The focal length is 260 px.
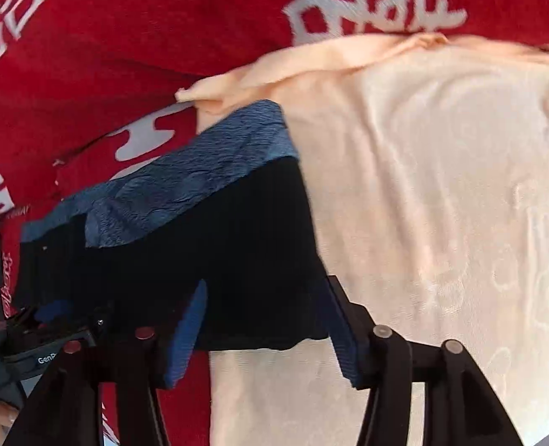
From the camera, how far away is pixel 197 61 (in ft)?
0.698

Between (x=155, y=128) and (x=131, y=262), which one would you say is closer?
(x=131, y=262)

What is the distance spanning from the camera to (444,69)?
0.547 feet

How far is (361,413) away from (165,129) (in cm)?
32.0

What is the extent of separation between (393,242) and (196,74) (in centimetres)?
24.0

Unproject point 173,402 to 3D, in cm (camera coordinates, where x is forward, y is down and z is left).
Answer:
(16.4, 15.0, 8.1)

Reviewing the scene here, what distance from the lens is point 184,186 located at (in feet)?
0.563

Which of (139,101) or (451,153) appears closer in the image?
(451,153)

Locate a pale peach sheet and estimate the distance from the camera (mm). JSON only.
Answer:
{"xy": [458, 204], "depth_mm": 146}

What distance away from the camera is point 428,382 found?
6.6 centimetres

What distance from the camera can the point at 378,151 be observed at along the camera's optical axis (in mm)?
166

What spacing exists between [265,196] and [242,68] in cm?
14.8

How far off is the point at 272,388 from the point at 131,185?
0.193m

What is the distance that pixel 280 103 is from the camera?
20.0cm

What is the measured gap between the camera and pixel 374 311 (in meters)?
0.148

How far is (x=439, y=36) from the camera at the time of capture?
172 mm

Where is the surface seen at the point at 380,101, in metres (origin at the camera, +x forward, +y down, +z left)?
(0.174, -0.093, -0.083)
